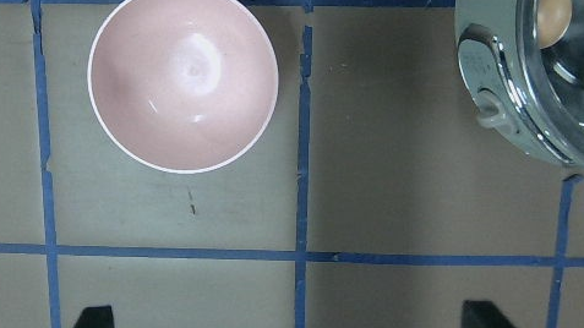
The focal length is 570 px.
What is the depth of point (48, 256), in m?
0.55
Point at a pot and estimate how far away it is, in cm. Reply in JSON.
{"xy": [556, 98], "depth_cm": 37.0}
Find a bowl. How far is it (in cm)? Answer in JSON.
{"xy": [183, 80], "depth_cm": 50.4}
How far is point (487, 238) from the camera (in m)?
0.52
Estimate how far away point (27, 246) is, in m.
0.55
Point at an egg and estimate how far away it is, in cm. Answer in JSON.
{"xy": [556, 9], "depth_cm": 41.2}
